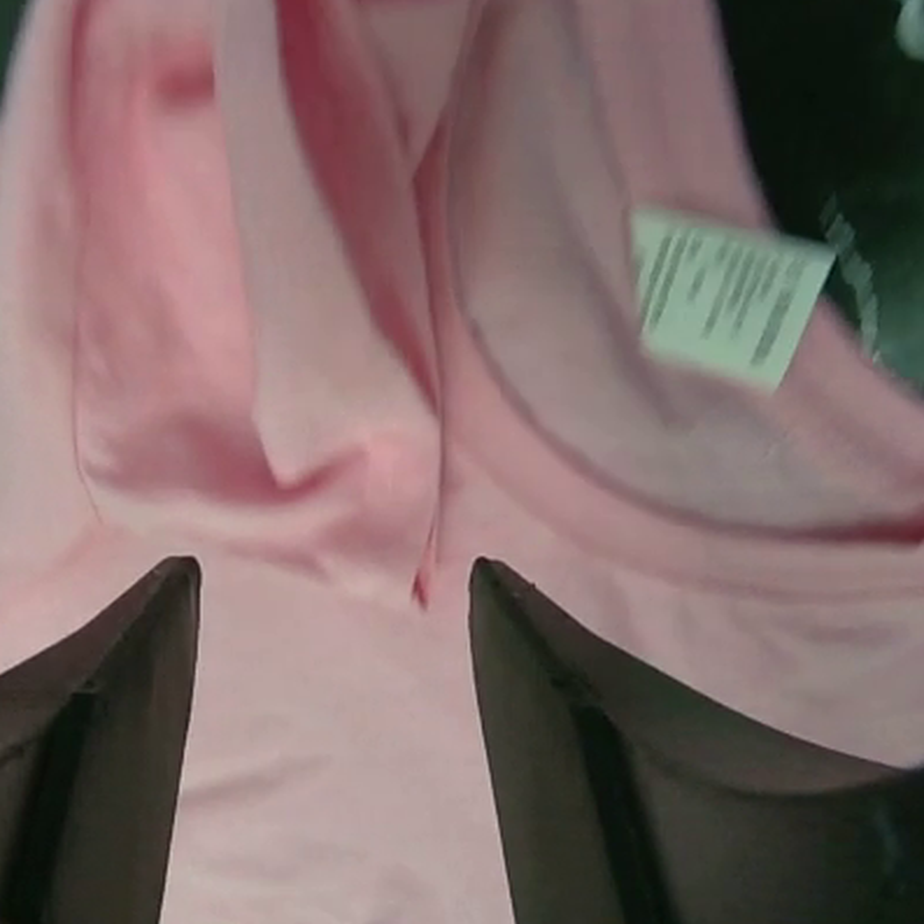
Question: How far away does the white label sit from the point where this was shot (centimeters)?
Answer: 19.3 centimetres or so.

Question: In the real world, how wide is the white label (centimeters)?
Answer: 3.6 centimetres

Question: The curved neckline — depth (centimeters)?
Answer: It's about 21.9 centimetres away.

